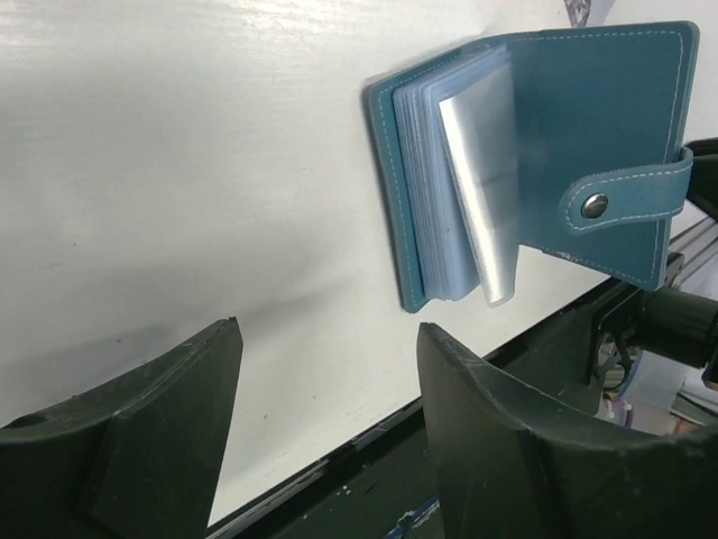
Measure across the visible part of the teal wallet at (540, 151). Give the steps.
True span ≈ 9.2 cm
Edge pixels: (529, 33), (550, 254)
Span in the image = √((550 - 529)² + (254 - 33)²) = 222 px
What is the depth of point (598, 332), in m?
0.40
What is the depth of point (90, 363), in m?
0.14
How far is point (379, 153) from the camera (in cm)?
18.8
